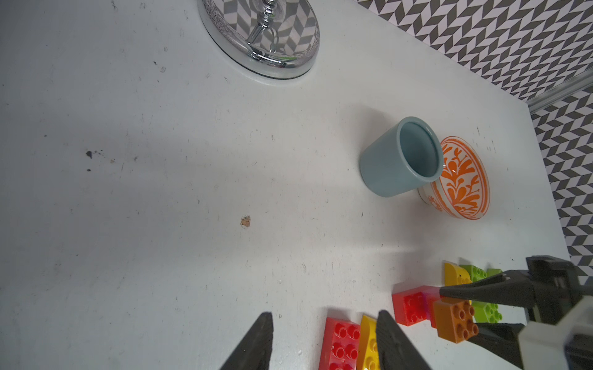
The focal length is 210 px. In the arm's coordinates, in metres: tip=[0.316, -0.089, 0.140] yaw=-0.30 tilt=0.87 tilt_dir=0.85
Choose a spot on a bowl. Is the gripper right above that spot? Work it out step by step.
Bowl: pixel (462, 179)
Spot straight below the gripper: (260, 291)
Offset right in the image ≈ 0.304 m
Offset up in the image ≈ 0.148 m
Image right, in the arm's axes = (cos(yaw), sin(yaw)) = (cos(-0.30), sin(-0.30)) = (0.955, -0.296)
Image up, in the arm's axes = (-sin(yaw), cos(yaw)) = (0.296, 0.955)
Move = offset right · image right + offset up · image up = 0.304 · (0.955, -0.296) + 0.148 · (0.296, 0.955) = (0.334, 0.051) m
Goal = tip + move = (0.316, -0.089) + (0.334, 0.051) = (0.650, -0.038) m
Length of the move = √(0.334² + 0.051²) = 0.338 m
Lined up (within 0.02 m)? 0.338 ≥ 0.02, so no
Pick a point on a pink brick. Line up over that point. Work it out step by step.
Pink brick: pixel (430, 297)
Spot straight below the gripper: (260, 291)
Offset right in the image ≈ 0.198 m
Offset up in the image ≈ -0.012 m
Image right, in the arm's axes = (cos(yaw), sin(yaw)) = (cos(-0.30), sin(-0.30)) = (0.955, -0.296)
Image up, in the arm's axes = (-sin(yaw), cos(yaw)) = (0.296, 0.955)
Move = offset right · image right + offset up · image up = 0.198 · (0.955, -0.296) + (-0.012) · (0.296, 0.955) = (0.186, -0.070) m
Goal = tip + move = (0.316, -0.089) + (0.186, -0.070) = (0.502, -0.159) m
Length of the move = √(0.186² + (-0.070)²) = 0.199 m
Lined up to begin with (within 0.02 m)? 0.199 ≥ 0.02, so no
